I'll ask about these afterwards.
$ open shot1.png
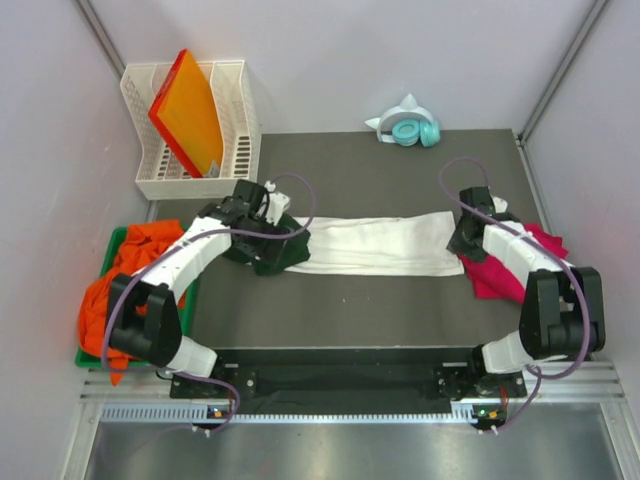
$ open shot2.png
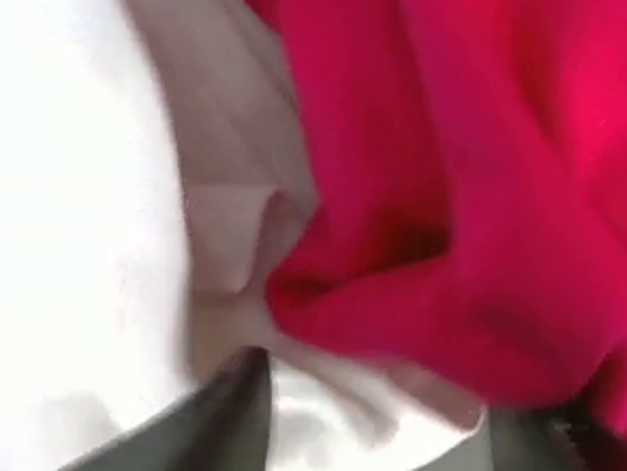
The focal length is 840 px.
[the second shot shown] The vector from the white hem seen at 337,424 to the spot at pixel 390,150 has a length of 58 mm.
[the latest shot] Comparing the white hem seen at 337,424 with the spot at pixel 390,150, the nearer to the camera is the spot at pixel 390,150.
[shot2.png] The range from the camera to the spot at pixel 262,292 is 167 mm.
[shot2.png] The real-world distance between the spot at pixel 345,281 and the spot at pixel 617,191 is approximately 50 mm.
